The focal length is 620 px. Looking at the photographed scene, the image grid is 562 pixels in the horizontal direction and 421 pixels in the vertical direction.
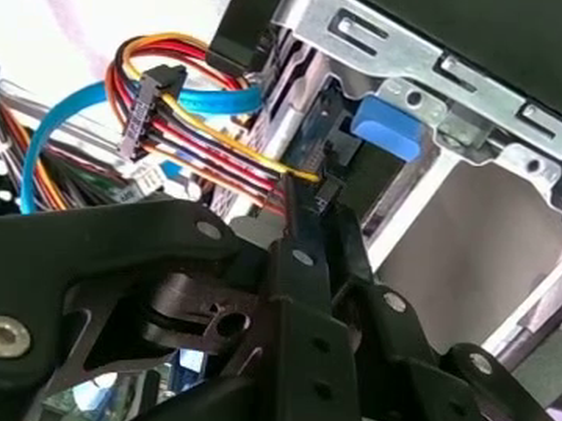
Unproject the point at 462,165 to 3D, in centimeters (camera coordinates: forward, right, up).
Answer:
(28.1, 8.1, 2.0)

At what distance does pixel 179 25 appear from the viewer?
0.296m

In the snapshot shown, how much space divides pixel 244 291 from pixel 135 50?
8.4 centimetres

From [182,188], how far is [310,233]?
0.148m

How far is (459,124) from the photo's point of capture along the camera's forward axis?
154 millimetres

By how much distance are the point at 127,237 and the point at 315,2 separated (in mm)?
61

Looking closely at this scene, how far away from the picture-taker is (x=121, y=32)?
0.297m

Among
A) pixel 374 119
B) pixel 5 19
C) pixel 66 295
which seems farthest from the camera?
pixel 5 19

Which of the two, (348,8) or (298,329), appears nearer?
(298,329)

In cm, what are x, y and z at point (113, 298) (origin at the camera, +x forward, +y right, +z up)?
(9.9, -2.7, -1.4)

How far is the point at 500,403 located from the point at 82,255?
0.077m

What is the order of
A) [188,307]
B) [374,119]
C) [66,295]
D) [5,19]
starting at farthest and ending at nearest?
[5,19], [374,119], [188,307], [66,295]

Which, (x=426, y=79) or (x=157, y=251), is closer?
(x=157, y=251)

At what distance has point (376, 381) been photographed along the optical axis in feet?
0.355

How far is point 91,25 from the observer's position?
11.64 inches

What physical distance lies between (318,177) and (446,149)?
0.032m

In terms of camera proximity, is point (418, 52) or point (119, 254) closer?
point (119, 254)

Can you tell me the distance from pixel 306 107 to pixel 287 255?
53 millimetres

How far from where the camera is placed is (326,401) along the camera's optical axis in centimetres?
8.2

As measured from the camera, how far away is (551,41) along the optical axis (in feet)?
0.418

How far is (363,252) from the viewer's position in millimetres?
148

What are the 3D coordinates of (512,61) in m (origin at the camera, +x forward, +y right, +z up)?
(0.129, 0.047, 0.030)

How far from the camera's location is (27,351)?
7.2cm
